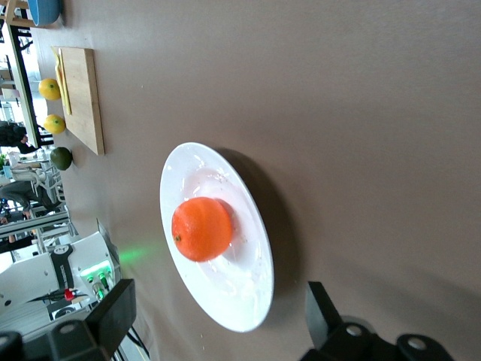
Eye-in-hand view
The horizontal and vertical correction to target the orange seen at (201, 219) is 3 cm left and 0 cm up.
The gap between the jaw tips and the plate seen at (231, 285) is about 21 cm.
Relative to the camera, the orange seen at (201, 219) sits at a depth of 31 cm.
